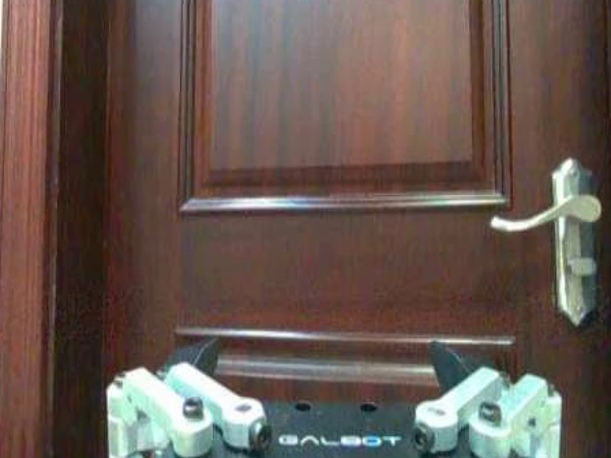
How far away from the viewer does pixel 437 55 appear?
0.585 metres

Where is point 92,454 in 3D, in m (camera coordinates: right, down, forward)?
(-0.302, 0.239, 0.636)

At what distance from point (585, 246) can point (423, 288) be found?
19.3 cm

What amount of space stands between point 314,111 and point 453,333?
0.941ft

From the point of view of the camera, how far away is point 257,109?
0.629 metres

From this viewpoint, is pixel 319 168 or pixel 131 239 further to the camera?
pixel 131 239

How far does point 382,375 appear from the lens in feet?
1.937

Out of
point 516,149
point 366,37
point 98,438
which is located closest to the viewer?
point 516,149

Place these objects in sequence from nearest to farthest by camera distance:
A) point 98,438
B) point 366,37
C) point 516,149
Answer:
1. point 516,149
2. point 366,37
3. point 98,438

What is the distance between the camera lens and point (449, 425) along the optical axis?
0.127 meters

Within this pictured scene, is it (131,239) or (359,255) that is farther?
(131,239)

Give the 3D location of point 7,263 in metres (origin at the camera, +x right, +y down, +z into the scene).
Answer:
(-0.381, 0.033, 0.567)

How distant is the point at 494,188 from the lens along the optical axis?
56.8 centimetres

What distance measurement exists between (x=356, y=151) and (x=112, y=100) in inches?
14.64

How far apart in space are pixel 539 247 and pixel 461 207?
0.326 ft

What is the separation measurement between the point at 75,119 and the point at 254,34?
10.27 inches

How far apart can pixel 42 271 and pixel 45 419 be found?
0.140 meters

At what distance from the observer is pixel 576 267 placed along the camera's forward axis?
0.531 metres

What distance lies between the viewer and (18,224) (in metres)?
0.566

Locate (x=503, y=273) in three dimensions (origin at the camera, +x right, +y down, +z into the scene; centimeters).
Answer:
(25.0, 4.2, 56.4)

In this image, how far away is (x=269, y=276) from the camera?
62.1cm

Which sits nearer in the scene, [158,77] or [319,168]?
[319,168]

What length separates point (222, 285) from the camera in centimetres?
63.2
